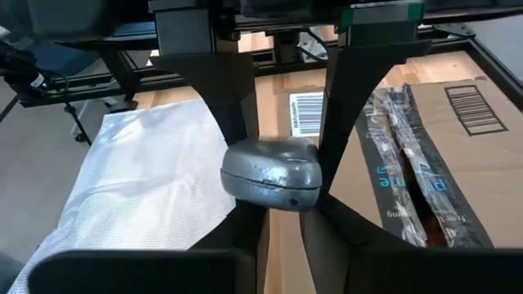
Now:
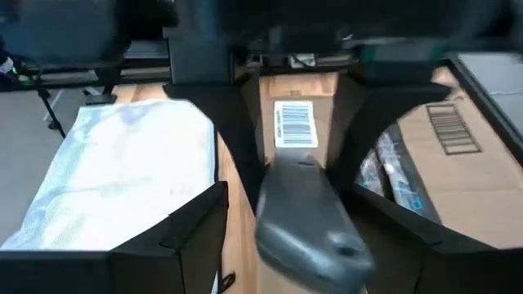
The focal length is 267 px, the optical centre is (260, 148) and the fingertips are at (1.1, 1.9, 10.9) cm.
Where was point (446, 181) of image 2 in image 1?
[470, 162]
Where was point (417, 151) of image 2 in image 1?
[437, 134]
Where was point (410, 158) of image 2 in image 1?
[430, 140]
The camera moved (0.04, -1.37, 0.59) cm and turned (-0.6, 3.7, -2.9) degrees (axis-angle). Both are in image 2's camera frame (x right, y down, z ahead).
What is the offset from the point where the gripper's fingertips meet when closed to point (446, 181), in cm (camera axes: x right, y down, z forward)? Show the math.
Same point in image 1: (470, 162)
Lens distortion: small
With the camera's turn undone = (470, 162) rotated by (0.6, -3.7, 2.9) degrees = (442, 168)
Disparity in y = 168 − 181 = -13 px
Pixels from centre = 168 − 148 = 20 px
Depth = (focal length × move down − pixels from centre × move ahead) ÷ disparity = (267 × (-1.37) − 20 × 0.59) ÷ (-13) = (-365.79 − 11.8) ÷ (-13) = -377.59 ÷ (-13) = 29.0 cm
Right of the camera ≈ 20.4 cm
Down from the camera ≈ 3.7 cm
From the fingertips = (right, down, depth) − fingertips = (20.4, 3.7, 29.0) − (1.1, 1.9, 10.9) = (19.3, 1.8, 18.1) cm
Would the fingertips close on that exact spot? no
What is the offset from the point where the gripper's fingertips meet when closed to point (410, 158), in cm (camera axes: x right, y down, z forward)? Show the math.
Same point in image 1: (430, 140)
Lens distortion: small, but the point shifts too little to triangulate reliably
Depth ≈ 30.6 cm
Right of the camera = (x − centre x) × depth ÷ focal length = (410 − 260) × 30.6 ÷ 267 = 17.2 cm
Down from the camera = (y − centre y) × depth ÷ focal length = (158 − 148) × 30.6 ÷ 267 = 1.1 cm
From the fingertips = (right, down, depth) − fingertips = (17.2, 1.1, 30.6) − (1.1, 1.9, 10.9) = (16.1, -0.8, 19.7) cm
Would the fingertips close on that exact spot? no
